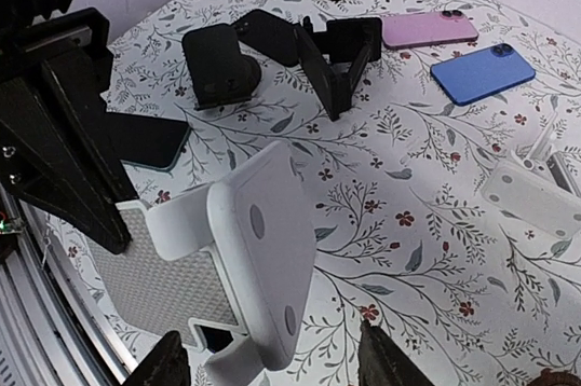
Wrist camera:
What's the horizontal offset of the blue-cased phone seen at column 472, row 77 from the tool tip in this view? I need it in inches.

right by 10.1 inches

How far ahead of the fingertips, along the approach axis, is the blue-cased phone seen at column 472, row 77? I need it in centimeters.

34.5 centimeters

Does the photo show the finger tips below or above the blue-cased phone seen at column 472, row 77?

below

